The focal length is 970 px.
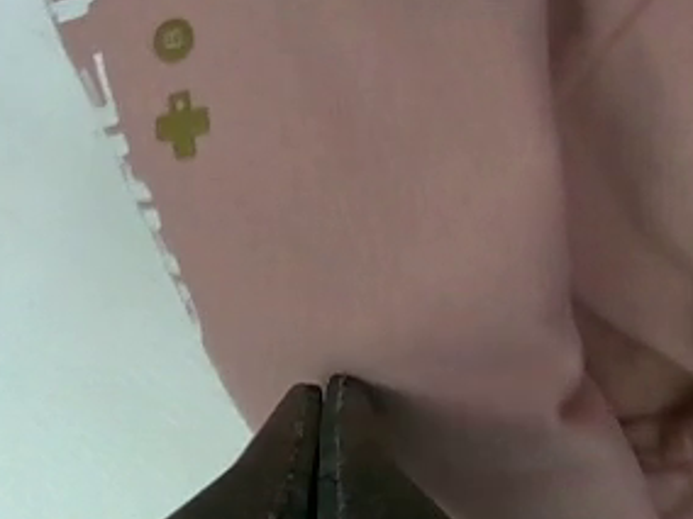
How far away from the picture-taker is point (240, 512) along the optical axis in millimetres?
93

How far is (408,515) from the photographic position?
0.09 metres

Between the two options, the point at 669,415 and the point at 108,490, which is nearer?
the point at 669,415

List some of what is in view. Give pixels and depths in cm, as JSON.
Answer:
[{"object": "t-shirt", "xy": [384, 8], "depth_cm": 13.6}]

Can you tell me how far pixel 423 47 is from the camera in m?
0.14

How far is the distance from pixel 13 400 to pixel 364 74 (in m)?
0.16

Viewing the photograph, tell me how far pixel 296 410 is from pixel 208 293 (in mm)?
32

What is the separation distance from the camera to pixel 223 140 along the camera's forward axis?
0.482 feet

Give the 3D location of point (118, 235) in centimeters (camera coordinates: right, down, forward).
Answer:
(-5.2, -0.6, 22.3)

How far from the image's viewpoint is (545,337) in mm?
135

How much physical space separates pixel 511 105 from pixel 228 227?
0.155 feet

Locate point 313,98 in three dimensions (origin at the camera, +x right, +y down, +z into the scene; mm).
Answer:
(-5, -23, 142)

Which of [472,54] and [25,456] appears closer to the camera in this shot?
[472,54]

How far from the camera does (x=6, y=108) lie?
22.7 cm

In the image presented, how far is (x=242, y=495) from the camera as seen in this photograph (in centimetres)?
9.8

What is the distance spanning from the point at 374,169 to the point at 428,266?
0.63 inches

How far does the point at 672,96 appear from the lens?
0.456 ft
